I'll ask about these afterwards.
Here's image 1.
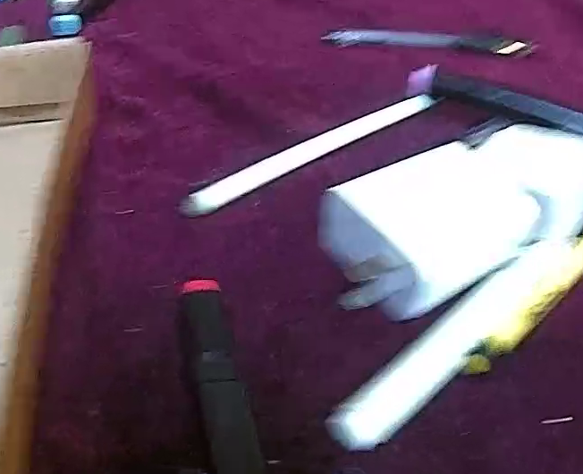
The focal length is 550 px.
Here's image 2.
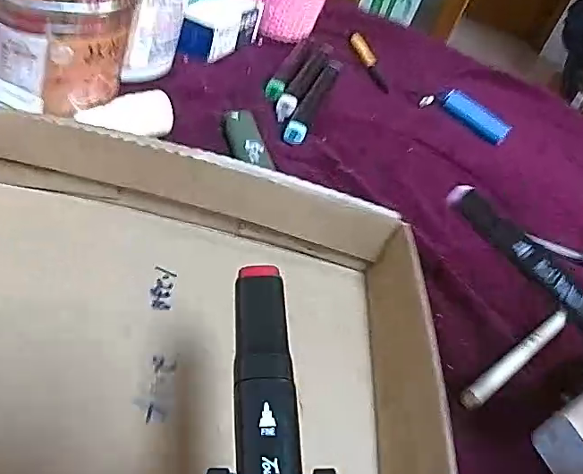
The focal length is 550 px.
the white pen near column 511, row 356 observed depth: 28 centimeters
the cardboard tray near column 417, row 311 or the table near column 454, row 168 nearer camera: the cardboard tray
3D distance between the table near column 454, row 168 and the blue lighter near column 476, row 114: 12 centimeters
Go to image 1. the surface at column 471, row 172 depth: 19 centimeters
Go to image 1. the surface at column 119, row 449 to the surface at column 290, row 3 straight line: 32 centimeters
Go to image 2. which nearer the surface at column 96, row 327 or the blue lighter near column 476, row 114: the surface at column 96, row 327
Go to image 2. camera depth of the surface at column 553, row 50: 448 centimeters
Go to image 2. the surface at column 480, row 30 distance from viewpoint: 445 centimeters
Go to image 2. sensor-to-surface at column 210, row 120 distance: 35 centimeters
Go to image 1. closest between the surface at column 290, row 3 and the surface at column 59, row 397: the surface at column 59, row 397
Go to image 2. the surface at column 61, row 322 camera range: 20 centimeters
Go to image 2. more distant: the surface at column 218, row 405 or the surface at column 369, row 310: the surface at column 369, row 310
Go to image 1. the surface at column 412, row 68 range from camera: 30 centimeters
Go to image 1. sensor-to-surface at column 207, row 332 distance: 15 centimeters
